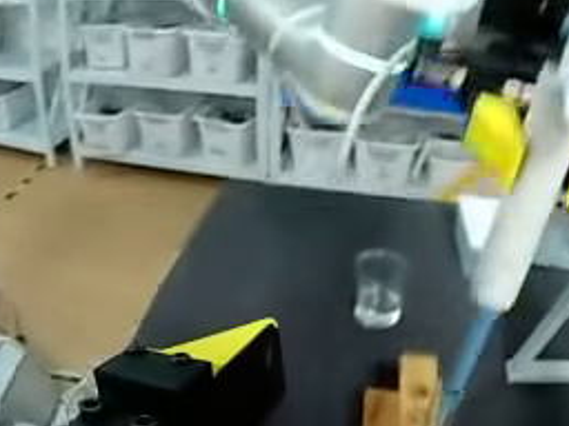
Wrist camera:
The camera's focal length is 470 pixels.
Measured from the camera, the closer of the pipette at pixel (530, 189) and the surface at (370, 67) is the pipette at pixel (530, 189).
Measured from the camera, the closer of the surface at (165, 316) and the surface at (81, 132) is the surface at (165, 316).
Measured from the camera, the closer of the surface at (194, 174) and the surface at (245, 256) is the surface at (245, 256).
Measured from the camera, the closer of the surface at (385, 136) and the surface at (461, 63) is the surface at (461, 63).
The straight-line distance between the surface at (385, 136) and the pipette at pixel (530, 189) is 2021 mm.
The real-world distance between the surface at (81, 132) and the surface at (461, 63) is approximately 2622 mm.
